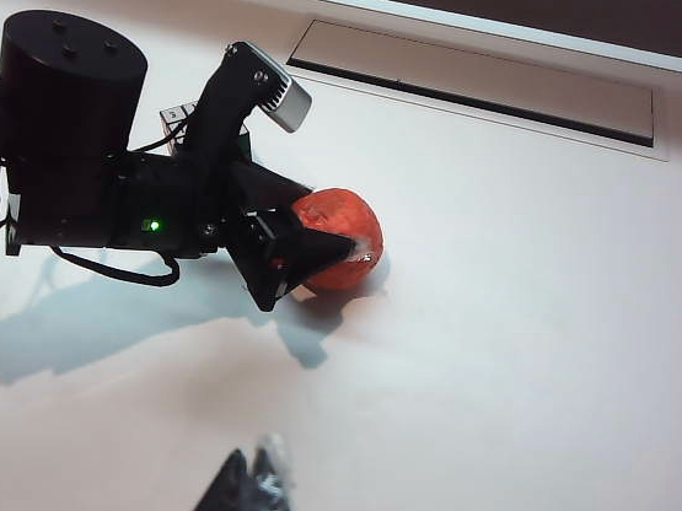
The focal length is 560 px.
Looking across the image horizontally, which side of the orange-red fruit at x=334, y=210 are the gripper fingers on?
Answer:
Left.
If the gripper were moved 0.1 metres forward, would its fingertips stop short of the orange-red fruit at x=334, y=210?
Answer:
Yes.
